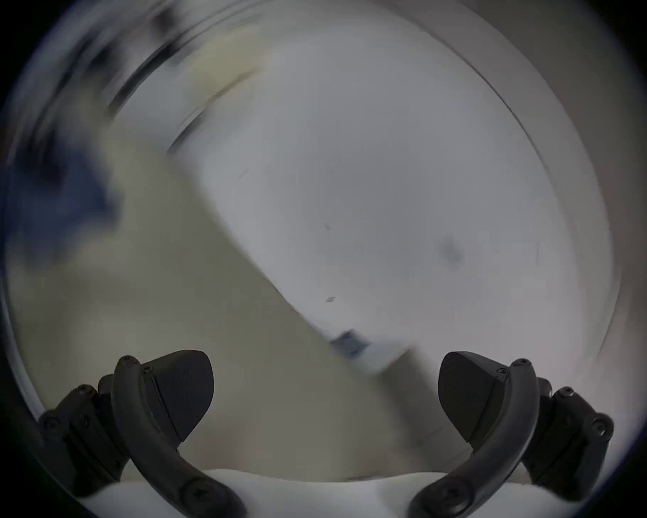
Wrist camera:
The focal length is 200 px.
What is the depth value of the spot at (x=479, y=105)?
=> Roughly 0.555 meters from the viewpoint.
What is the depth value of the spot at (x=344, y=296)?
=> Roughly 0.919 meters from the viewpoint.
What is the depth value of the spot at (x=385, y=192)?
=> Roughly 0.805 meters from the viewpoint.
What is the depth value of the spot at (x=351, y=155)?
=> Roughly 0.834 meters from the viewpoint.
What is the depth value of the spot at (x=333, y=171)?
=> Roughly 0.867 meters from the viewpoint.
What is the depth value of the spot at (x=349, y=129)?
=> Roughly 0.818 meters from the viewpoint.
